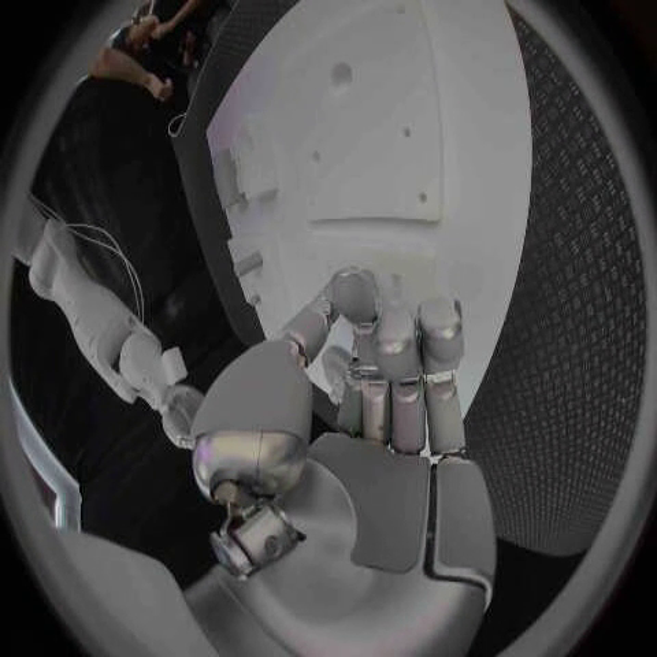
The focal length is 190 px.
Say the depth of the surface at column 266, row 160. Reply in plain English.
The camera is separated from the surface at column 266, row 160 by 14.7 centimeters.
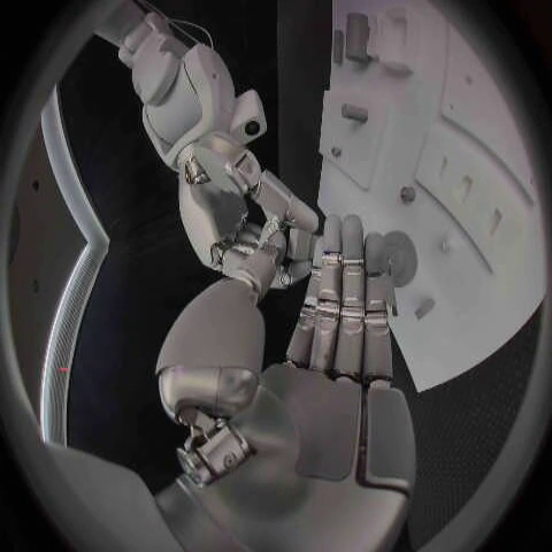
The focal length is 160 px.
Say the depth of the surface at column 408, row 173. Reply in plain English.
The camera is separated from the surface at column 408, row 173 by 11.9 centimeters.
